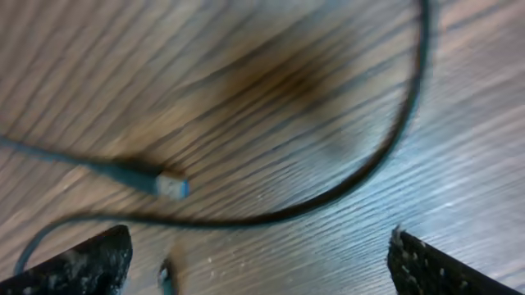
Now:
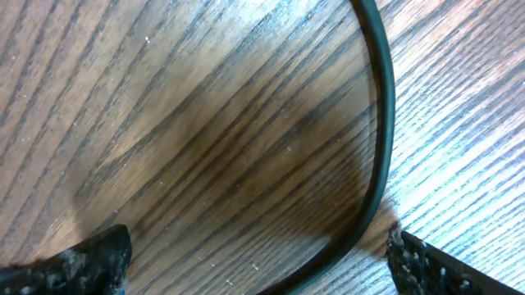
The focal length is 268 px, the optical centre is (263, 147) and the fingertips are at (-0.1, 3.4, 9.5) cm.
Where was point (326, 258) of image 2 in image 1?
[332, 196]
